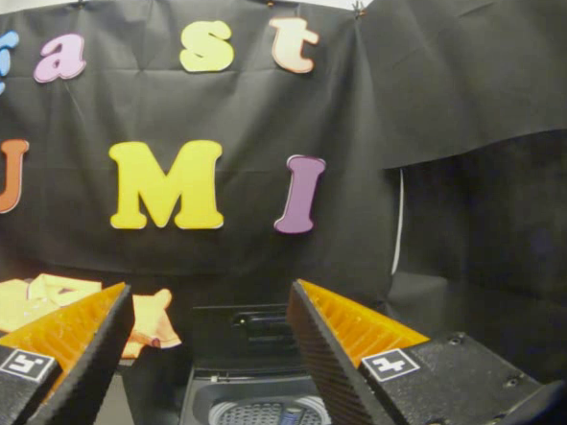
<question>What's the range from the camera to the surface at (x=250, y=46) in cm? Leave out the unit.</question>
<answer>96.6</answer>
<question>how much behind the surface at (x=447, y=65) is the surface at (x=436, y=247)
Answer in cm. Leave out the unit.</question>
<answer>25.2</answer>
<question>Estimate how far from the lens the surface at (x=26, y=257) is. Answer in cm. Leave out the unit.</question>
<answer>81.7</answer>
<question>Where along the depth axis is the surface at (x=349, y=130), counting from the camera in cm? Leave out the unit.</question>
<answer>106.5</answer>
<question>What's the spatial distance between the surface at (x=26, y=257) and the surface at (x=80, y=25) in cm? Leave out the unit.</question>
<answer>105.5</answer>
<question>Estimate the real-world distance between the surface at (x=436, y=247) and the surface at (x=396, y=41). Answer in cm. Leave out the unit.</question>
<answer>76.7</answer>
